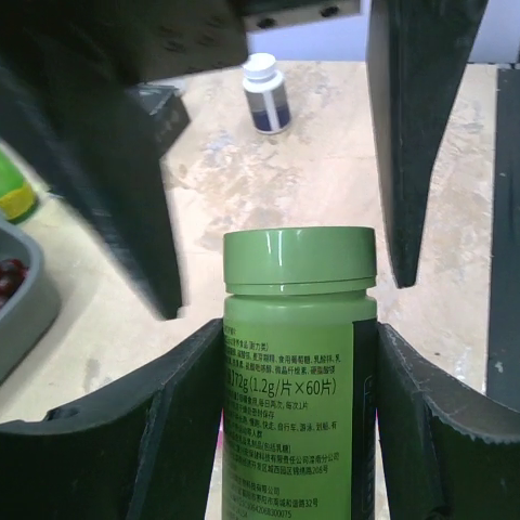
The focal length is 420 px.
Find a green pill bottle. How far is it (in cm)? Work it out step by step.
Position in the image: (299, 311)
Opposite edges: (226, 373), (373, 374)
Size in pixels = sqrt((373 - 226)^2 + (374 - 373)^2) = 147 px
Real size ≈ 4.3 cm
Depth = focal length * real size / size in pixels = 420 * 4.3 / 147 = 12.3 cm
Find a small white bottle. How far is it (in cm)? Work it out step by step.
Position in the image: (263, 81)
Opposite edges: (247, 98), (284, 88)
Size in pixels = sqrt((284 - 247)^2 + (98 - 88)^2) = 38 px
Real size ≈ 4.6 cm
Depth = focal length * real size / size in pixels = 420 * 4.6 / 38 = 50.8 cm
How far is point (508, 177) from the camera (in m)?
0.458
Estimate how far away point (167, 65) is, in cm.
13.2
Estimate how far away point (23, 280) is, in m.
0.396
